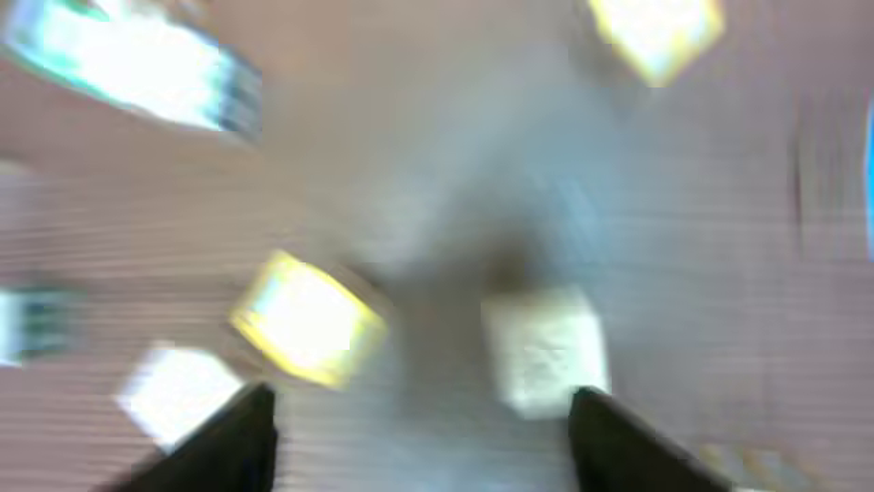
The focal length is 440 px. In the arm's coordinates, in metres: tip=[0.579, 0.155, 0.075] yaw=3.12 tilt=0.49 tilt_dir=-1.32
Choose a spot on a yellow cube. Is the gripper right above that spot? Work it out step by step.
Yellow cube: at (307, 317)
Spot straight below the gripper: (461, 345)
Gap right in the image ≈ -0.047 m
Gap up in the image ≈ 0.013 m
Image right, in the arm's axes = (cos(yaw), sin(yaw)) = (cos(3.12), sin(3.12)) = (-1.000, 0.022)
Image up, in the arm's axes = (-sin(yaw), cos(yaw)) = (-0.022, -1.000)
Move = gap right × image right + gap up × image up = -0.047 × (-1.000, 0.022) + 0.013 × (-0.022, -1.000) = (0.047, -0.014) m
Goal = tip + move = (0.579, 0.155) + (0.047, -0.014) = (0.626, 0.141) m
Length of the move = √(0.047² + (-0.014)²) = 0.049 m
Lined up (within 0.02 m)? 0.049 ≥ 0.02, so no
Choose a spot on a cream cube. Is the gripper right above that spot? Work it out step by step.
Cream cube: at (544, 347)
Spot straight below the gripper: (461, 345)
Gap right in the image ≈ 0.028 m
Gap up in the image ≈ 0.006 m
Image right, in the arm's axes = (cos(yaw), sin(yaw)) = (cos(3.12), sin(3.12)) = (-1.000, 0.022)
Image up, in the arm's axes = (-sin(yaw), cos(yaw)) = (-0.022, -1.000)
Move = gap right × image right + gap up × image up = 0.028 × (-1.000, 0.022) + 0.006 × (-0.022, -1.000) = (-0.028, -0.005) m
Goal = tip + move = (0.579, 0.155) + (-0.028, -0.005) = (0.551, 0.150) m
Length of the move = √((-0.028)² + (-0.005)²) = 0.028 m
Lined up (within 0.02 m)? 0.028 ≥ 0.02, so no
